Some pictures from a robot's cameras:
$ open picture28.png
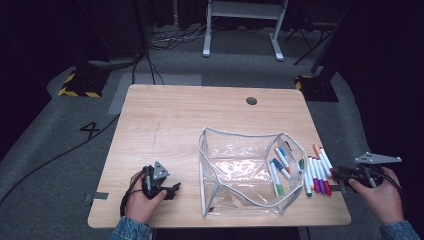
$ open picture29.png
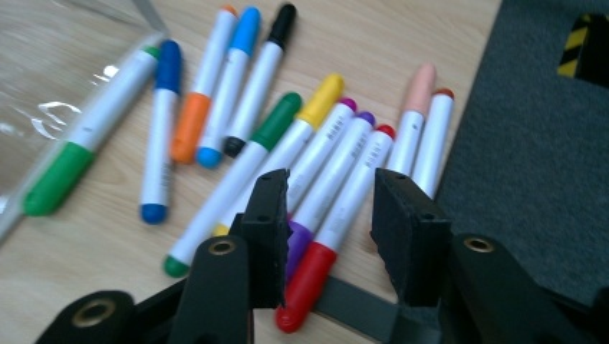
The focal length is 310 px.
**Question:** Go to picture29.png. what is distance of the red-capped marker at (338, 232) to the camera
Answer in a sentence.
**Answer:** The z-distance from the camera to the red-capped marker at (338, 232) is 0.18 meters.

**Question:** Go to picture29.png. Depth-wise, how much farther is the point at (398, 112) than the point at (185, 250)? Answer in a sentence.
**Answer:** Taking the point at (185, 250) as the reference, the point at (398, 112) is farther away by 0.05 meters.

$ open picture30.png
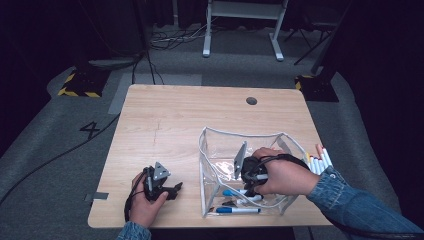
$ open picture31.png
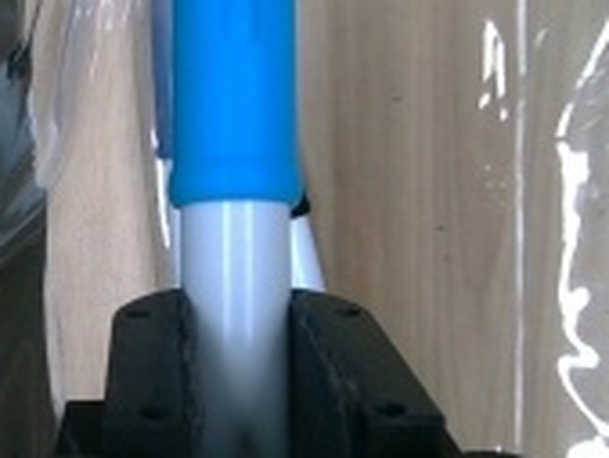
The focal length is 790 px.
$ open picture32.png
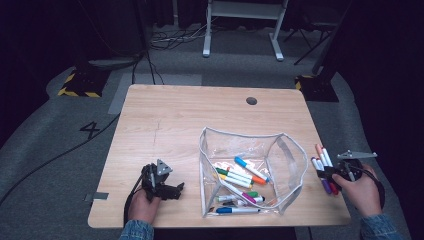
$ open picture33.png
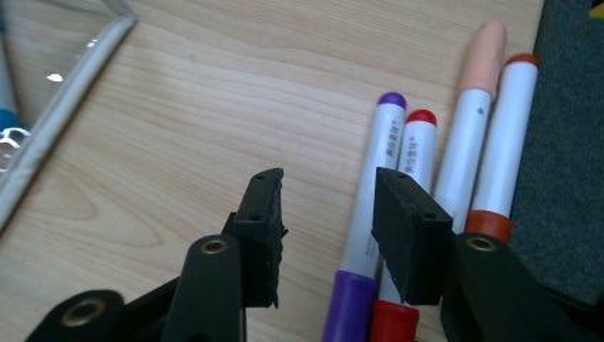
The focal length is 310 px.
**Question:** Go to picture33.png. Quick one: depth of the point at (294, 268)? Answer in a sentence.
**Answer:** The point at (294, 268) is at a depth of 0.14 meters.

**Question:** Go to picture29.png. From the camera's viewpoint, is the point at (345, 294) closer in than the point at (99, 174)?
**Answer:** yes

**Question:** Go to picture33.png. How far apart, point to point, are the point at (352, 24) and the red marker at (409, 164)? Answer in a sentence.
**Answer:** The estimated distance from the red marker at (409, 164) to the point at (352, 24) is 0.10 meters.

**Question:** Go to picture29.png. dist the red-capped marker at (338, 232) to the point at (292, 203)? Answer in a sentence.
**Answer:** The 3D distance between the red-capped marker at (338, 232) and the point at (292, 203) comes to 0.03 meters.

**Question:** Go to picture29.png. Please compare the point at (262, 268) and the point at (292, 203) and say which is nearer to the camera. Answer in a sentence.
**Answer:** Checking the point at (262, 268) against the point at (292, 203), the one with less depth is the point at (262, 268).

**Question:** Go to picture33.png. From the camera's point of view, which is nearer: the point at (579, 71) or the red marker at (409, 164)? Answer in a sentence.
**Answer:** Of the point at (579, 71) and the red marker at (409, 164), the shallower in depth is the red marker at (409, 164).

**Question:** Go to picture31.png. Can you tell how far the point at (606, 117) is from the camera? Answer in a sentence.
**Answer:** The camera is separated from the point at (606, 117) by 0.22 meters.

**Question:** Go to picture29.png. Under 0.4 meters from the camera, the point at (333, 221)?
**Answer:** yes

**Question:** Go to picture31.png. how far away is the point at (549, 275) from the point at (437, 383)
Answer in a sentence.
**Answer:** The Euclidean distance from the point at (437, 383) to the point at (549, 275) measures 0.04 meters.

